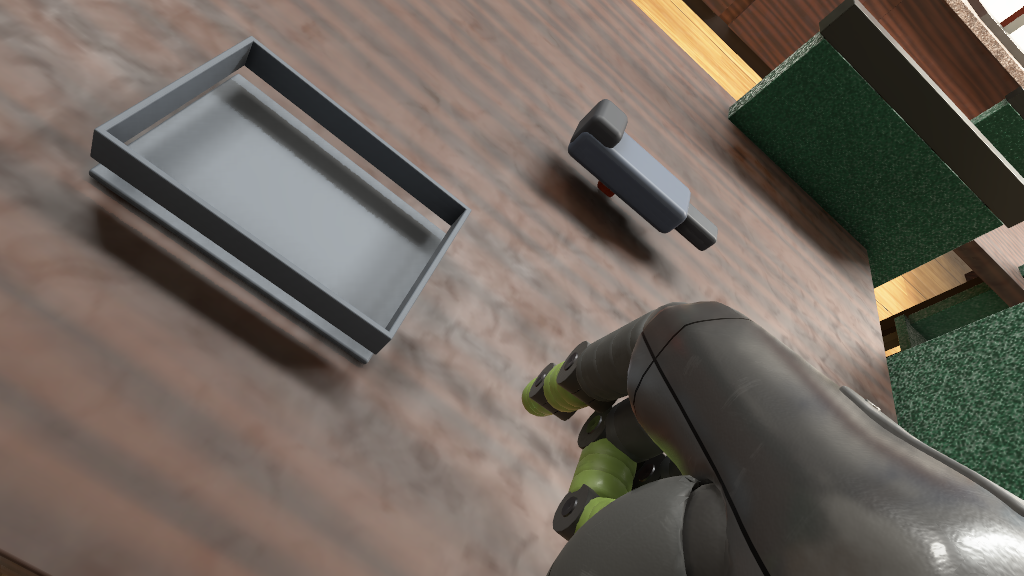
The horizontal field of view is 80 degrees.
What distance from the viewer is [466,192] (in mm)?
495

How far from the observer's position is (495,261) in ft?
1.56

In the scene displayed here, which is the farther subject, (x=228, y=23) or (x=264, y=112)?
(x=228, y=23)

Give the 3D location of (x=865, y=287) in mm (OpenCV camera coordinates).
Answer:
(523, -1, 902)

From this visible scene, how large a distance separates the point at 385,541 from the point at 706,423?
266 mm

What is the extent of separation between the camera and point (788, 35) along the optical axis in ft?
11.40

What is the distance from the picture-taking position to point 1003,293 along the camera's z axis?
153.6cm

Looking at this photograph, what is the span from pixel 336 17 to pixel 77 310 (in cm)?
32.6

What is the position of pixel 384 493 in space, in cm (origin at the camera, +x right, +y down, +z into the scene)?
(-7.0, 11.3, 33.4)

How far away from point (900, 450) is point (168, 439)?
0.30 m

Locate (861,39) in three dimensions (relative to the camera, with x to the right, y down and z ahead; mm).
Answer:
(456, -324, 795)

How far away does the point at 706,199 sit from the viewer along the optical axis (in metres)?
0.74

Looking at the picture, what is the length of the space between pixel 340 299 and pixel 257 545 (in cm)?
12.7

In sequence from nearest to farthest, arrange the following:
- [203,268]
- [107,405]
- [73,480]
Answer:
[73,480] → [107,405] → [203,268]

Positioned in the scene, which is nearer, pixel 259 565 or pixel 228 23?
pixel 259 565

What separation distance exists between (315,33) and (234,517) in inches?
14.49

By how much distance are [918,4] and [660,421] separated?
13.284ft

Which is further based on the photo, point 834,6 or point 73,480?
point 834,6

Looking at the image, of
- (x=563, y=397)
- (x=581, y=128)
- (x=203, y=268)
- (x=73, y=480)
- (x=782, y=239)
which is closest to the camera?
(x=563, y=397)

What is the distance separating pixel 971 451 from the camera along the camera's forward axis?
27.43 inches

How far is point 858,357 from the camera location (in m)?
0.77

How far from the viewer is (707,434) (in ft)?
0.33

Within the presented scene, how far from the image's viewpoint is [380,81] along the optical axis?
501 mm
